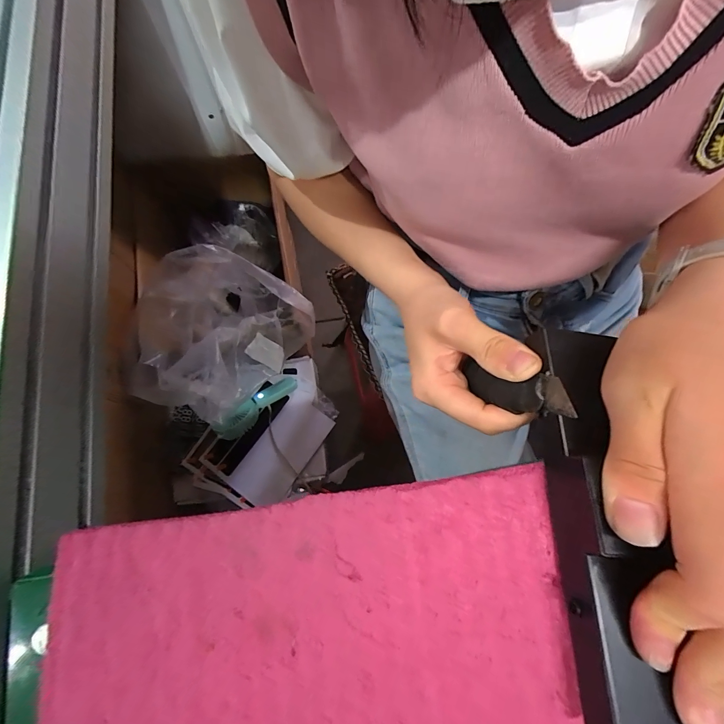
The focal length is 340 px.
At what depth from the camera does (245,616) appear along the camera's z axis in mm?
148

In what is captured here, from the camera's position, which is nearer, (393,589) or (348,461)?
(393,589)

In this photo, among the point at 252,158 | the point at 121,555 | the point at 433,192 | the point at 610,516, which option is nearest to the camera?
the point at 610,516

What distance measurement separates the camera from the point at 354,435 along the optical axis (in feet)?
3.132

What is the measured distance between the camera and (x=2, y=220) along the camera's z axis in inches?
7.79

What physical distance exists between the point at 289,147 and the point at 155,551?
25.6 cm

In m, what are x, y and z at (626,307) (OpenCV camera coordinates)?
(0.309, -0.064, 0.402)

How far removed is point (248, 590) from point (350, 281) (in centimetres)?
42.7

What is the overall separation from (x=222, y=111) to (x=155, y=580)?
2.877 ft

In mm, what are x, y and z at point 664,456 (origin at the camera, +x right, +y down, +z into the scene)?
(111, 35, 127)

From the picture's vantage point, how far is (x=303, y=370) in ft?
2.765

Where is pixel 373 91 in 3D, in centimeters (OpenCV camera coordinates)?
(0.6, -14.9, 18.9)

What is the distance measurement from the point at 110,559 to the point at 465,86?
285 mm

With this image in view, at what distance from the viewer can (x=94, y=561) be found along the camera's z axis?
15.3 cm

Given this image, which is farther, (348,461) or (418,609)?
(348,461)

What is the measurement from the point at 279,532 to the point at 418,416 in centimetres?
25.7

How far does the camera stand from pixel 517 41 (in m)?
0.156

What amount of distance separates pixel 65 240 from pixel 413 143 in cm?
24.5

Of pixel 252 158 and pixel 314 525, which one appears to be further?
pixel 252 158

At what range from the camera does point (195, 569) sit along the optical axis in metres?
0.154

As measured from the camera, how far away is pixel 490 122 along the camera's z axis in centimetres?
18.9

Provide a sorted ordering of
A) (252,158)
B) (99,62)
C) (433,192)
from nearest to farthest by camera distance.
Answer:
(433,192), (99,62), (252,158)

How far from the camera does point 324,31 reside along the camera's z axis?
171mm
